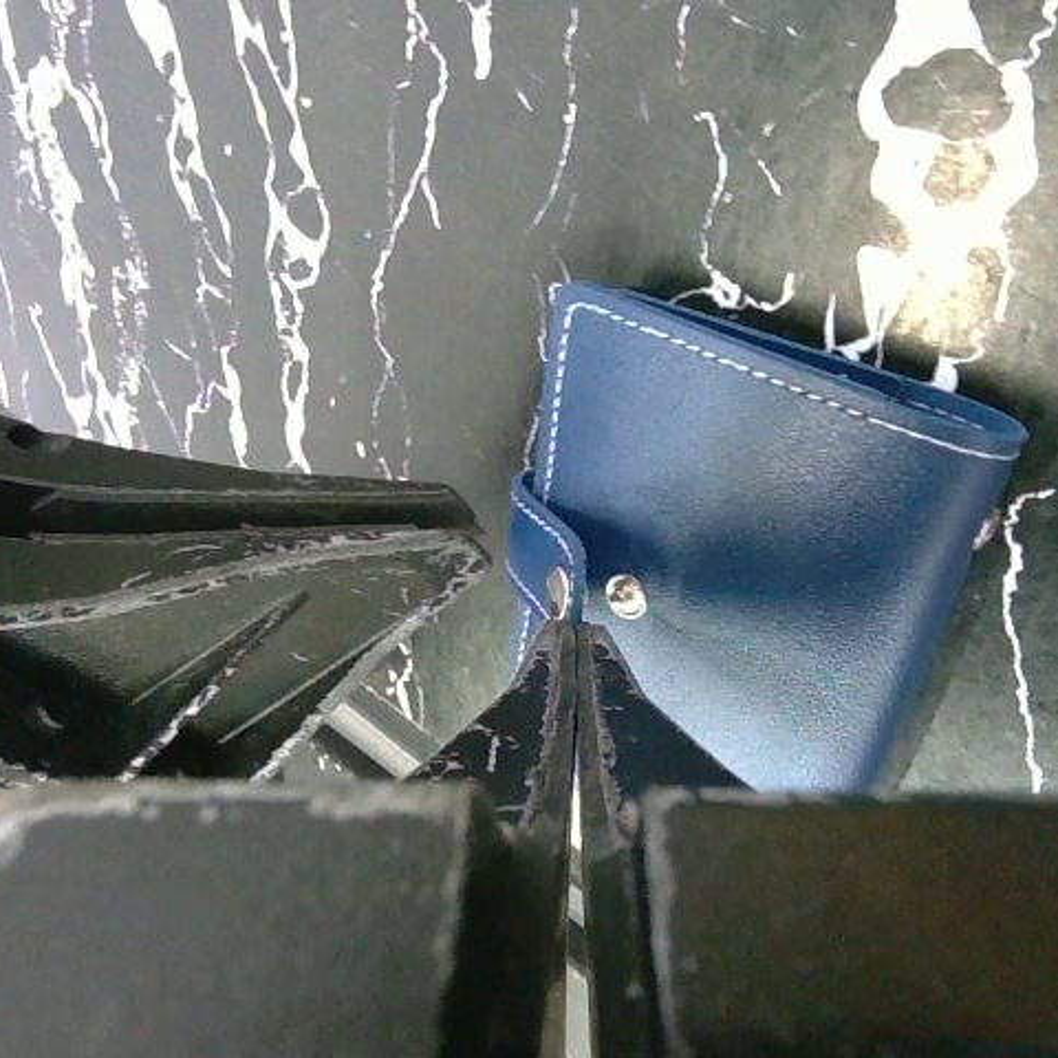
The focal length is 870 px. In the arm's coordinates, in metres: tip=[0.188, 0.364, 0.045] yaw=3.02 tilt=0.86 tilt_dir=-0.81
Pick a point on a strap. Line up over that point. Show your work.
Strap: pixel (536, 552)
Spot straight below the gripper: (629, 623)
Error right in the picture ≈ -0.022 m
Error up in the picture ≈ 0.008 m
Picture right, in the arm's axes = (cos(yaw), sin(yaw)) = (cos(3.02), sin(3.02)) = (-0.993, 0.121)
Picture up, in the arm's axes = (-sin(yaw), cos(yaw)) = (-0.121, -0.993)
Move = error right · picture right + error up · picture up = -0.022 · (-0.993, 0.121) + 0.008 · (-0.121, -0.993) = (0.021, -0.011) m
New position = tip + move = (0.188, 0.364) + (0.021, -0.011) = (0.209, 0.353) m
Distance to move = √(0.021² + (-0.011)²) = 0.024 m
Already lined up (within 0.02 m)? 0.024 ≥ 0.02, so no
